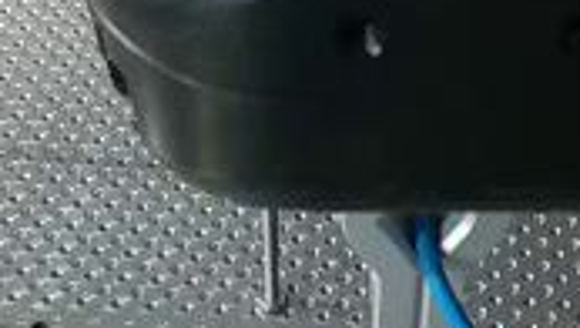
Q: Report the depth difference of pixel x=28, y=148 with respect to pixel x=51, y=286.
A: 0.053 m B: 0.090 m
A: B
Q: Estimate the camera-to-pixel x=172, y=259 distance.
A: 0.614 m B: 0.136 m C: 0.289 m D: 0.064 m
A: A
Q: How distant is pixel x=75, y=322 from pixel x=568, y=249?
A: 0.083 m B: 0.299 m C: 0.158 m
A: B
